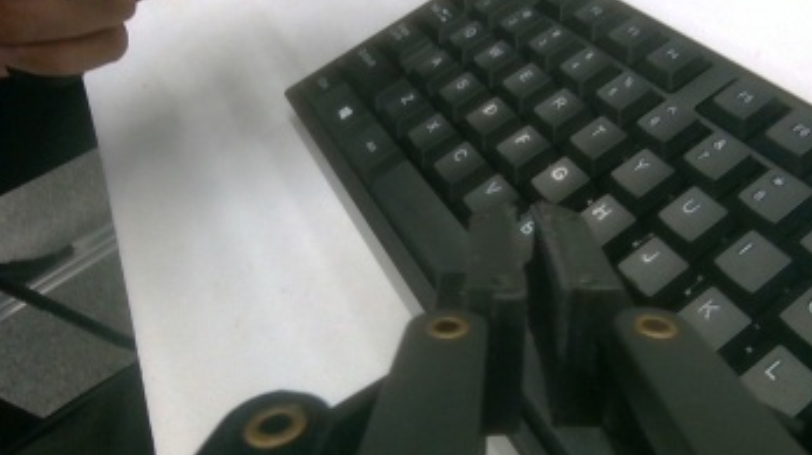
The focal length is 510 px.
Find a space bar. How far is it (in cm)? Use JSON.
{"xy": [428, 227], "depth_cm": 15.7}
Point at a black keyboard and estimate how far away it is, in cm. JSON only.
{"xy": [528, 96], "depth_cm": 17.5}
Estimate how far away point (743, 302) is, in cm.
12.3
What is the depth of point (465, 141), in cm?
17.9
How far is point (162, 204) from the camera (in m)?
0.21
